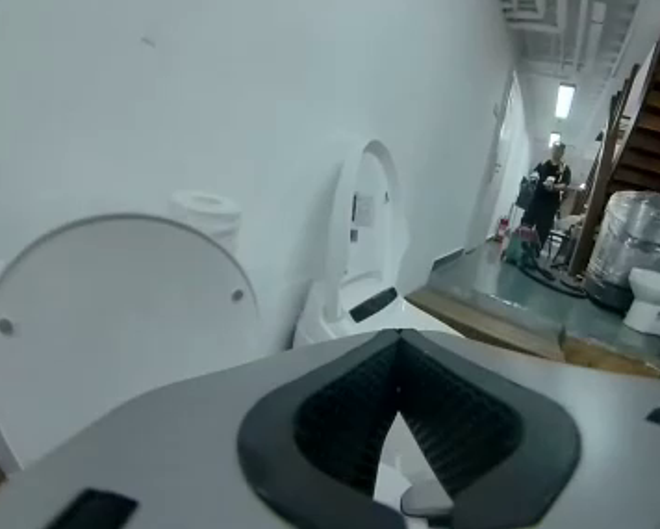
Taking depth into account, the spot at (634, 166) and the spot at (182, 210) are 3.67 metres apart.
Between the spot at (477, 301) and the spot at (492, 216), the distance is 2.05 metres.
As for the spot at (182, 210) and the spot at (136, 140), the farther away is the spot at (136, 140).
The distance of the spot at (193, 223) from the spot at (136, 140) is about 0.28 metres.
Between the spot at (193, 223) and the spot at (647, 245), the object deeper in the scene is the spot at (647, 245).
